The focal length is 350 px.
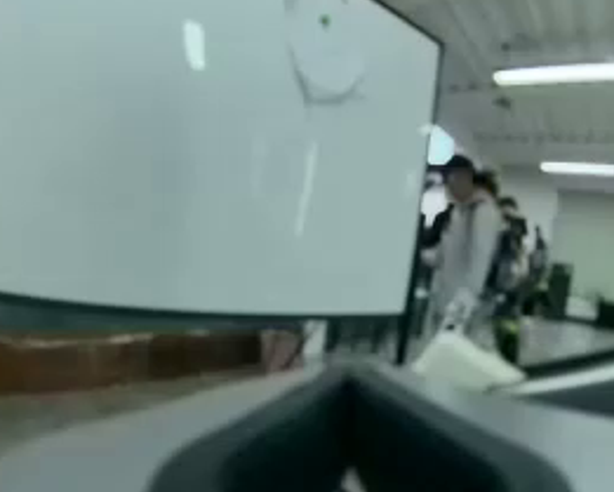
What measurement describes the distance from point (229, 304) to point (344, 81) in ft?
1.563

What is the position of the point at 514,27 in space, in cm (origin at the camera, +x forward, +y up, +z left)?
(232.1, 181.1, -172.9)

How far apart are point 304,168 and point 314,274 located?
21.2 centimetres

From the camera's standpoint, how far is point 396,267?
2.709 feet

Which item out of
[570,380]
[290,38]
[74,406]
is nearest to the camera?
[570,380]

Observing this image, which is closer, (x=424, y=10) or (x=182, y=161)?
(x=182, y=161)

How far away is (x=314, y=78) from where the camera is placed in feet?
2.009

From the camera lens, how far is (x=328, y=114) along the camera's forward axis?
0.644m

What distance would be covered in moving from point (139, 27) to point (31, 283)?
16.39 inches

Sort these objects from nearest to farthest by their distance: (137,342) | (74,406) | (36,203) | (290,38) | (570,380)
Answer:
1. (570,380)
2. (36,203)
3. (290,38)
4. (74,406)
5. (137,342)

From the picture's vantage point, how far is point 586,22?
6.266ft

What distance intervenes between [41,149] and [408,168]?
0.704 m

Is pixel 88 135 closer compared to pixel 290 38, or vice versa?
pixel 88 135

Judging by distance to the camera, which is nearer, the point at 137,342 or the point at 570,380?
the point at 570,380

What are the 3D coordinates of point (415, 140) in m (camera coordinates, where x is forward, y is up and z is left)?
(0.771, 0.244, -0.251)

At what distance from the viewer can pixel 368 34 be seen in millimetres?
645

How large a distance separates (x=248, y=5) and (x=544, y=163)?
4.500m

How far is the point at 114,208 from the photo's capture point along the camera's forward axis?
1.664 ft

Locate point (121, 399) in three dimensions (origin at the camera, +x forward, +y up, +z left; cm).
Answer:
(160.5, -75.0, 89.5)

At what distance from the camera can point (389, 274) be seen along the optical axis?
81.8 cm

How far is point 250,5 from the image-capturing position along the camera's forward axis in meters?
0.523

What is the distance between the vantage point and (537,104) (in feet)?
11.540

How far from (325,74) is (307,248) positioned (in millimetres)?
338
